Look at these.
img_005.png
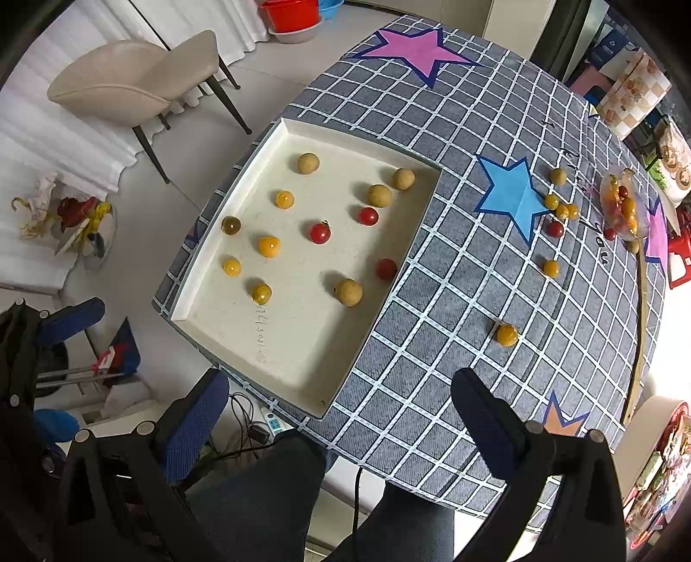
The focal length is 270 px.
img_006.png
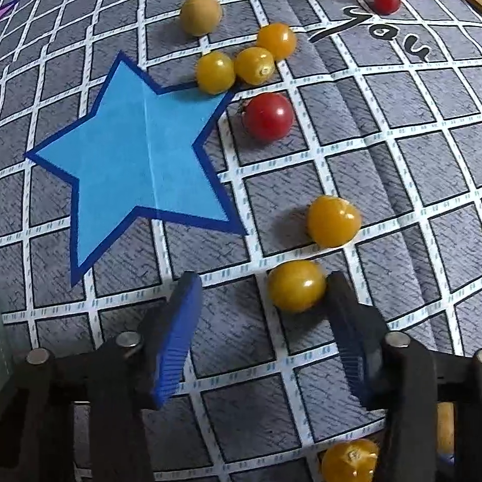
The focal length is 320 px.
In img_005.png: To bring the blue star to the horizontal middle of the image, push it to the left.
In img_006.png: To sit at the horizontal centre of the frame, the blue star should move right.
